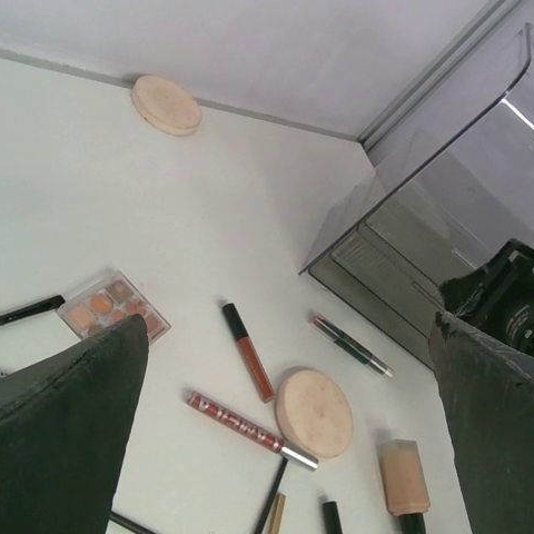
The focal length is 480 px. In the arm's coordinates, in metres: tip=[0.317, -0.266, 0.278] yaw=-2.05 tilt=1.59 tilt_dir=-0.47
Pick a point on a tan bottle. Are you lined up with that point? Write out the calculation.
Tan bottle: pixel (403, 475)
Going straight down, the gripper lands at: (57, 510)
Error right in the image ≈ 0.306 m
Error up in the image ≈ 0.069 m
Image right, in the arm's axes = (cos(yaw), sin(yaw)) = (cos(-2.05), sin(-2.05)) = (-0.461, -0.887)
Image up, in the arm's axes = (-sin(yaw), cos(yaw)) = (0.887, -0.461)
Move = error right × image right + error up × image up = 0.306 × (-0.461, -0.887) + 0.069 × (0.887, -0.461) = (-0.080, -0.303) m
Target = tip + move = (0.317, -0.266) + (-0.080, -0.303) = (0.237, -0.569) m
Distance to move = √((-0.080)² + (-0.303)²) = 0.313 m
Lined up (within 0.02 m)? 0.313 ≥ 0.02, so no
